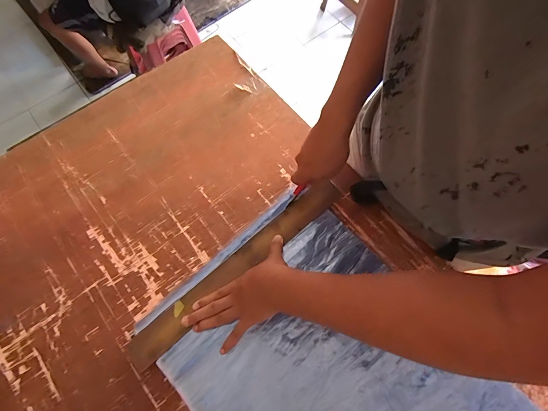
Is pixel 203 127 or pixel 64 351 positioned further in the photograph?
pixel 203 127

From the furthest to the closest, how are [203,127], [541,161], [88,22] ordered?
[88,22] → [203,127] → [541,161]

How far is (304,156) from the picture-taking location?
19.88 inches

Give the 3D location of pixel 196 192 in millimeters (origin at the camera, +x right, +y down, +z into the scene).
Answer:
(-150, -26, 599)

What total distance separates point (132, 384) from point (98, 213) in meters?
0.302

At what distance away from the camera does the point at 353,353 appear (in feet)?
1.623

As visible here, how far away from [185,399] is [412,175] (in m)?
0.449

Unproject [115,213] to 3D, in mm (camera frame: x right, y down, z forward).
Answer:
(-296, 15, 580)

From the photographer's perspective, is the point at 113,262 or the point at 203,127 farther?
the point at 203,127

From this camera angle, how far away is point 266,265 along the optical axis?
443mm

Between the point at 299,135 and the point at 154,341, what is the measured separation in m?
0.461

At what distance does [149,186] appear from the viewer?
1.964 feet

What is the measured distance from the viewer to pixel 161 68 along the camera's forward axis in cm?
69.5

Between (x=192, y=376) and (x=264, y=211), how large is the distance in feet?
0.957

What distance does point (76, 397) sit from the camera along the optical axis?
47.4 centimetres

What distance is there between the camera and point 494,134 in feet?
0.731

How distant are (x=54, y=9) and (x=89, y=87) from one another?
0.503 meters

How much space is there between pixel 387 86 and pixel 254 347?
0.414m

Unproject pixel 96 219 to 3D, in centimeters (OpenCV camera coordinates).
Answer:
(-32.8, 2.6, 57.5)

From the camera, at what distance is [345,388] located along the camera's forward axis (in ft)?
1.564

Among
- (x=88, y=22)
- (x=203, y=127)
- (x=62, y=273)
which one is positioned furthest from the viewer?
(x=88, y=22)

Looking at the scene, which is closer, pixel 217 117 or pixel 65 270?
pixel 65 270

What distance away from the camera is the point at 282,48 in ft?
6.690
